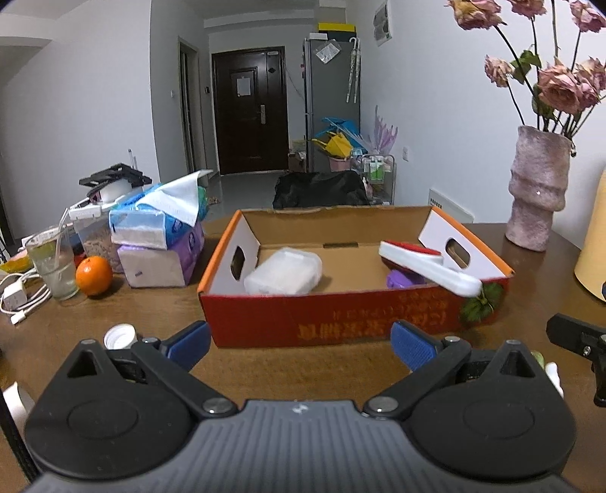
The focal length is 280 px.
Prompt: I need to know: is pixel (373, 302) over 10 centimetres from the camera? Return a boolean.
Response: True

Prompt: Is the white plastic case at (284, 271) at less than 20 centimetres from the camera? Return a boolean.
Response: False

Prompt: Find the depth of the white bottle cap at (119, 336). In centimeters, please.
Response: 25.7

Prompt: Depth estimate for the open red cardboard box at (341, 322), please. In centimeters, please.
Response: 25.5

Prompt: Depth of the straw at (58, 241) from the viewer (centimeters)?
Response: 31.8

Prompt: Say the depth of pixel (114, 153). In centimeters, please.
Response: 213.8

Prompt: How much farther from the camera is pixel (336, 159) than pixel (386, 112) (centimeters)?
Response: 63.1

